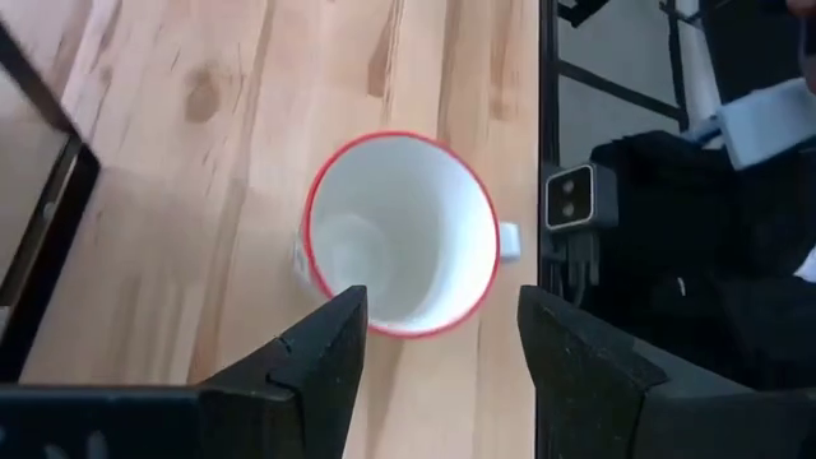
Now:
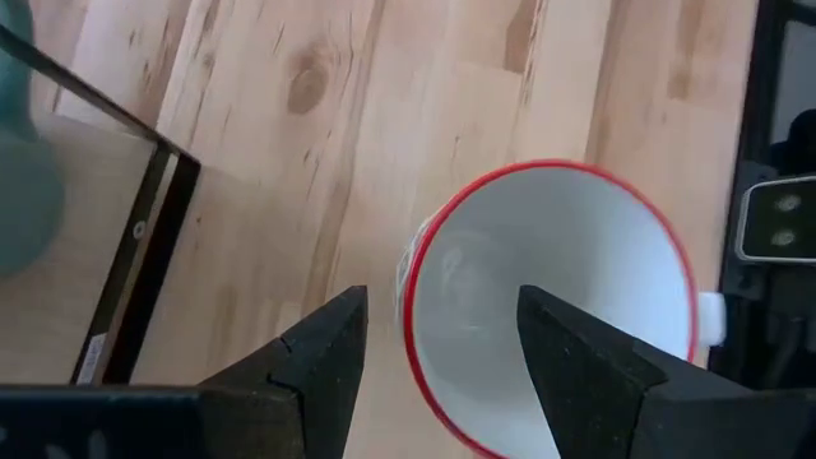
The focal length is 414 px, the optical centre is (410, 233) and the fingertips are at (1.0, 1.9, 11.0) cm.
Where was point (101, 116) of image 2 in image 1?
[15, 102]
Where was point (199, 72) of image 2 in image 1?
[96, 85]
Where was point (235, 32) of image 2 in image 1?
[132, 52]
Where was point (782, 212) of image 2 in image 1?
[566, 192]
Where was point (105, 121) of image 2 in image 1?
[15, 109]
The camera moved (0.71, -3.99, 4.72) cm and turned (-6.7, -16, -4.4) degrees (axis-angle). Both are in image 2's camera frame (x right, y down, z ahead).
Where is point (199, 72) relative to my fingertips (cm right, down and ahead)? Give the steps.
Match in image 1: (96, 85)
Lens distortion: small
With the camera's turn undone = (96, 85) rotated by (6.7, 16, 4.4) degrees = (252, 37)
Shift in x = 252 - 199 = 53 px
Pixels from centre = 252 - 410 = -158 px
Depth = (focal length * move right - pixels from centre * move ahead) / shift = (414 * 0.71 - (-158) * 4.72) / 53 = (293.94 - (-745.76)) / 53 = 1039.7 / 53 = 19.6 cm
Right of the camera = (x - centre x) * depth / focal length = (199 - 410) * 19.6 / 414 = -10.0 cm
Down from the camera = (y - centre y) * depth / focal length = (72 - 233) * 19.6 / 414 = -7.6 cm
Offset = (right, down, depth) - fingertips = (-10.0, -7.6, 19.6) - (1.0, 1.9, 11.0) = (-11.0, -9.5, 8.6) cm
Between the fingers? no
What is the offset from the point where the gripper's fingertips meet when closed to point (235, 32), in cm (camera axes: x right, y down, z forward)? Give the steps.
Match in image 1: (132, 52)
Lens distortion: small
With the camera's turn undone = (132, 52) rotated by (6.7, 16, 4.4) degrees = (280, 4)
Shift in x = 280 - 235 = 45 px
Pixels from centre = 280 - 410 = -130 px
Depth = (focal length * move right - pixels from centre * move ahead) / shift = (414 * 0.71 - (-130) * 4.72) / 45 = (293.94 - (-613.6)) / 45 = 907.54 / 45 = 20.2 cm
Right of the camera: about -8.7 cm
Down from the camera: about -9.9 cm
Offset = (right, down, depth) - fingertips = (-8.7, -9.9, 20.2) - (1.0, 1.9, 11.0) = (-9.7, -11.8, 9.2) cm
Between the fingers? no
